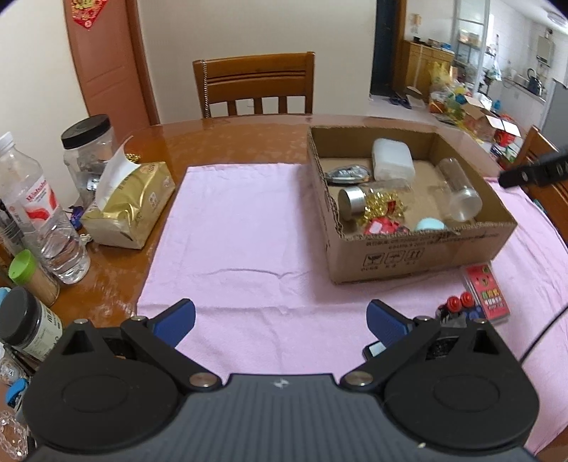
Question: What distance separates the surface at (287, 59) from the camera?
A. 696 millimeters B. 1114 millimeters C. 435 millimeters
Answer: A.

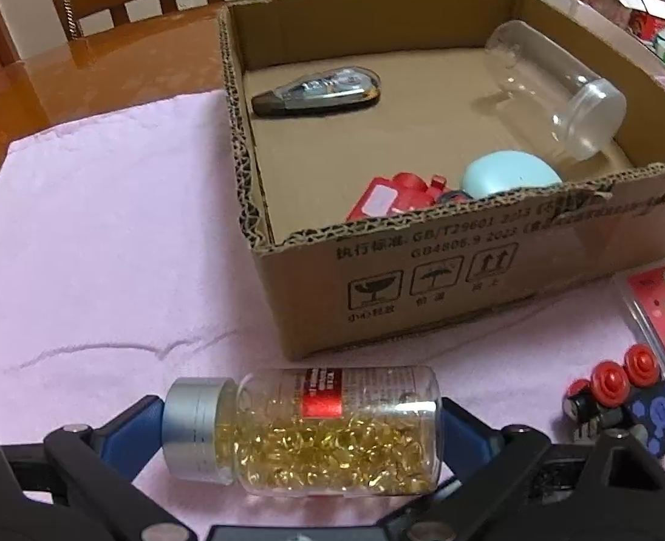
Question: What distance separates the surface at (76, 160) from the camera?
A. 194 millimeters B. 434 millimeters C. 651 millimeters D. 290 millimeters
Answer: D.

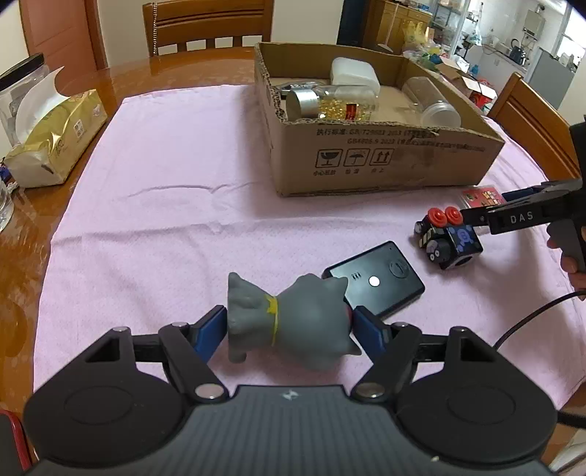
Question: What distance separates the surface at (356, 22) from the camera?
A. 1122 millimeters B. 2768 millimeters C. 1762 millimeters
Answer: B.

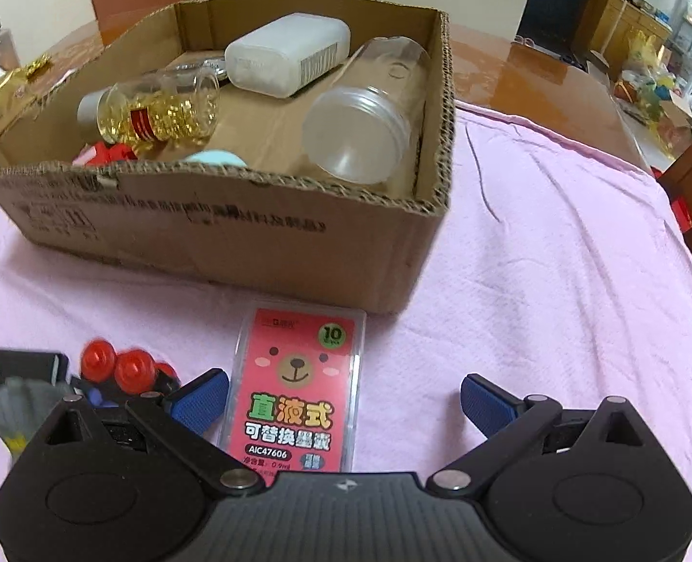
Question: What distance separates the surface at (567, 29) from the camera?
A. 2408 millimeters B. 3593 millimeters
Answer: A.

